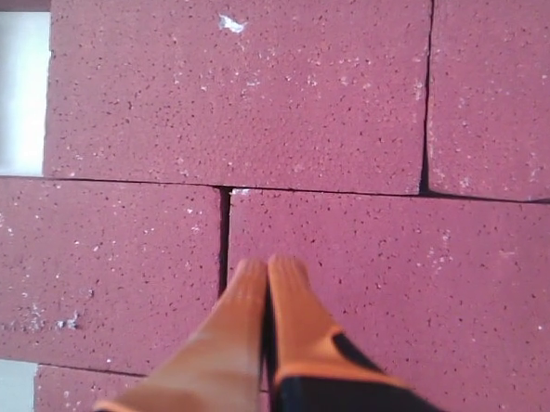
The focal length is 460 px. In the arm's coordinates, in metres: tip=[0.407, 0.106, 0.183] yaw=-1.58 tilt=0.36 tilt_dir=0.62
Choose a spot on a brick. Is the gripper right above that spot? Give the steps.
Brick: at (499, 123)
Going straight down, the gripper lands at: (323, 207)
Error right in the image ≈ 0.095 m
Error up in the image ≈ 0.051 m
Image right, in the arm's axes = (cos(yaw), sin(yaw)) = (cos(-1.58), sin(-1.58)) = (-0.009, -1.000)
Image up, in the arm's axes = (-sin(yaw), cos(yaw)) = (1.000, -0.009)
Move = error right · image right + error up · image up = 0.095 · (-0.009, -1.000) + 0.051 · (1.000, -0.009) = (0.050, -0.095) m
Goal = tip + move = (0.407, 0.106) + (0.050, -0.095) = (0.457, 0.011) m
Distance to move = √(0.050² + (-0.095)²) = 0.107 m
Lined up (within 0.02 m)? 0.107 ≥ 0.02, so no
